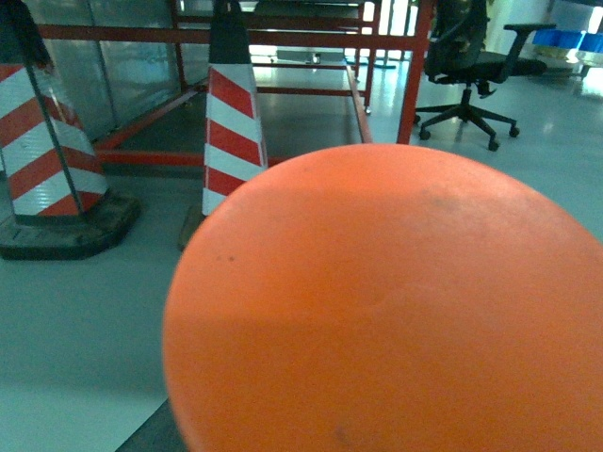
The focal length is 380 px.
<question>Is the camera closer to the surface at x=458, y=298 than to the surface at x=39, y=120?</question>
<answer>yes</answer>
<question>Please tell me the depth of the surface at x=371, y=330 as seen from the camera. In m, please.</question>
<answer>That's 0.065 meters.</answer>
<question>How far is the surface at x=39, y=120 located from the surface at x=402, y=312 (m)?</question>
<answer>Looks like 1.219 meters.</answer>
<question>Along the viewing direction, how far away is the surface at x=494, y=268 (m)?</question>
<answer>Roughly 0.072 meters.</answer>
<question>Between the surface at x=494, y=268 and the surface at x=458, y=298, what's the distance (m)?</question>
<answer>They're about 0.010 meters apart.</answer>
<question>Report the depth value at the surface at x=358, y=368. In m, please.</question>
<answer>I'd say 0.063 meters.</answer>
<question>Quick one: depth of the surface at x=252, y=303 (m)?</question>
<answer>Roughly 0.070 meters.</answer>
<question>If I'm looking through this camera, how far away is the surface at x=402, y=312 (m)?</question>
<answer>Estimated at 0.067 meters.</answer>
